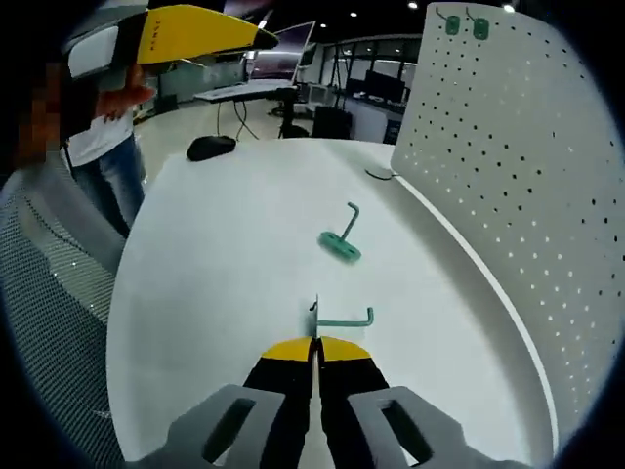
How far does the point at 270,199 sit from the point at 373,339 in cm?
19.4

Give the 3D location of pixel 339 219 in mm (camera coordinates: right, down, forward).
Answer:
(27, -26, 238)

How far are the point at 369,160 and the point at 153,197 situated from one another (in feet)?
1.307

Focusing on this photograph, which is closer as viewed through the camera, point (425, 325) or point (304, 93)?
point (425, 325)

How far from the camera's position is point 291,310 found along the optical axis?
5.93 inches

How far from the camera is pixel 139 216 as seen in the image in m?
0.197

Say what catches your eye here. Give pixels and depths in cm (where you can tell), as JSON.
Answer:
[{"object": "green hook", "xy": [345, 323], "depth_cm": 14.5}, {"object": "dark cable", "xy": [378, 177]}, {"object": "black mouse", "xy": [210, 147], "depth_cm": 31.1}, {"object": "pegboard", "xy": [508, 176]}, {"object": "table", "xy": [215, 264], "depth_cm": 17.0}, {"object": "loose hook", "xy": [343, 237], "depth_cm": 19.9}]

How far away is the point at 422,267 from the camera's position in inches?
7.94

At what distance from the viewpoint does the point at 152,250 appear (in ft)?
0.544

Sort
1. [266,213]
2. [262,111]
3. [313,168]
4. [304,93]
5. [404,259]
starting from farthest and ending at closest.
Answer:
[304,93], [262,111], [313,168], [266,213], [404,259]

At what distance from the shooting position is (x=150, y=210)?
0.207 meters

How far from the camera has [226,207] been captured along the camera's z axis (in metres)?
0.227

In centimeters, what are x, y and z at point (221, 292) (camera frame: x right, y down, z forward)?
(-7.7, 4.1, 15.1)

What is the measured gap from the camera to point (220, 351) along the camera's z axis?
0.118 metres

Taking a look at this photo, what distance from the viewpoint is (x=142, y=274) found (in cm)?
14.4

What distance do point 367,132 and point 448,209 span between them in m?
2.086

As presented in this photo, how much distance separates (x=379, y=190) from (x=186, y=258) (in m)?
0.280

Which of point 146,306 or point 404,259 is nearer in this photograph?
point 146,306
